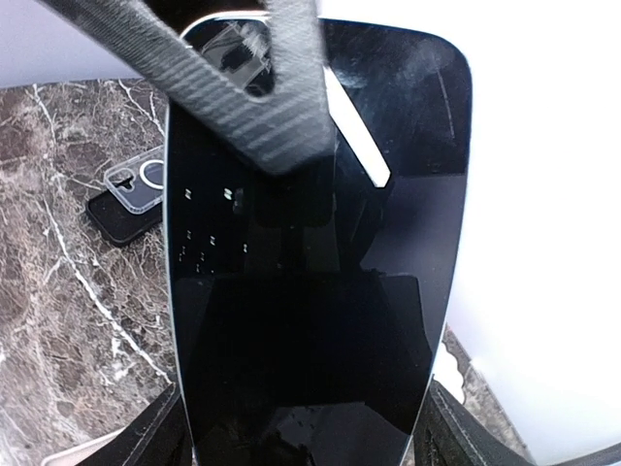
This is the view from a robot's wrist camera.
The surface at (x=275, y=204) and the surface at (x=75, y=425) sit about 299 millimeters from each other.
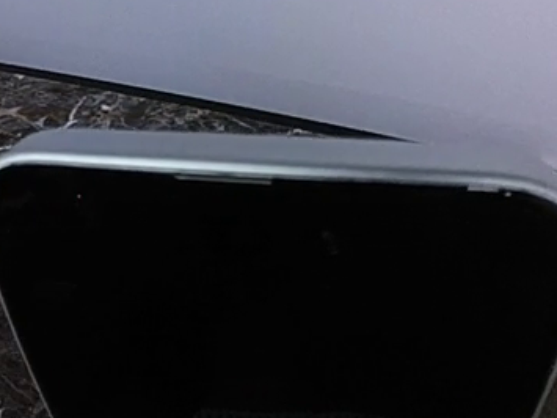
The surface at (x=11, y=388) and the surface at (x=328, y=47) sit about 412 millimeters from each other.
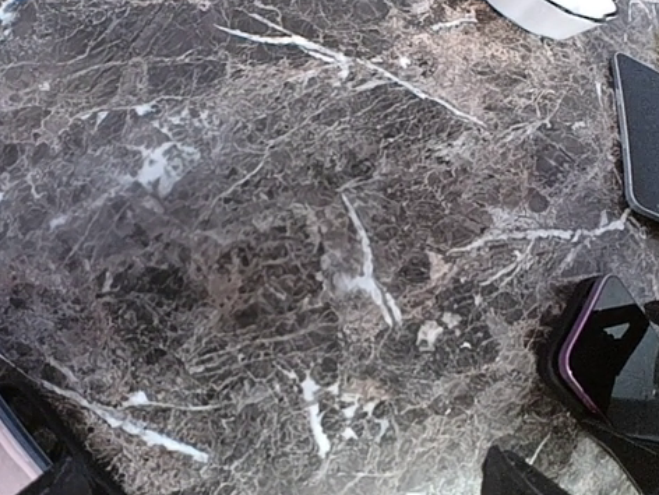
The surface at (x=169, y=213) and the surface at (x=92, y=132) sit about 62 millimeters from each other.
